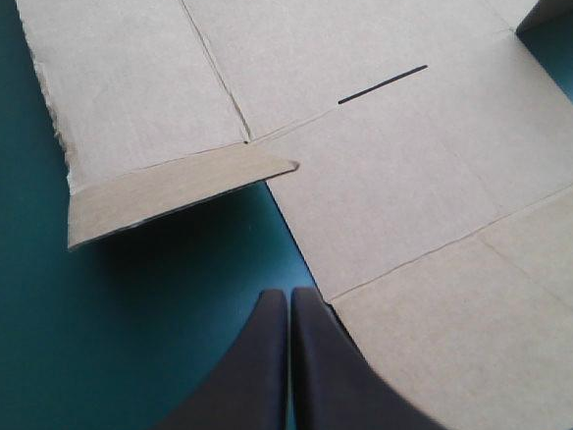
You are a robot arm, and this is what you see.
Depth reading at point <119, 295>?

About 0.250 meters from the camera.

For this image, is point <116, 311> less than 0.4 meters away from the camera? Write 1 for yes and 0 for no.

1

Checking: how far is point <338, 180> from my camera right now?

Maybe 0.269 meters.

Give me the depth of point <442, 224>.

Around 0.255 meters.

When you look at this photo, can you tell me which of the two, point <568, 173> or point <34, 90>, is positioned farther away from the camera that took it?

Point <34, 90> sits farther back.

